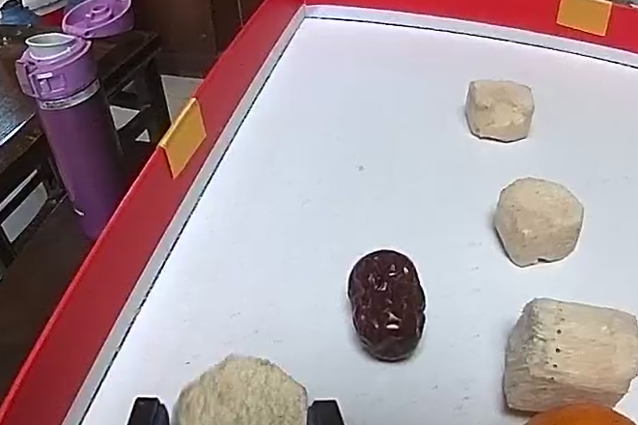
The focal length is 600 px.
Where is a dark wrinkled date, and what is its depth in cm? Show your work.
Location: (384, 282)
Endpoints: (378, 250), (397, 359)
Size in the image = √((397 − 378)² + (359 − 250)²) = 111 px
Physical size ≈ 2.6 cm
Distance from the camera = focal length × physical size ÷ size in the image = 600 × 2.6 ÷ 111 = 14.1 cm
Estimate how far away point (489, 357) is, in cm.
13.4
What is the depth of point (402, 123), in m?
0.201
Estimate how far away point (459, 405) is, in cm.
12.7
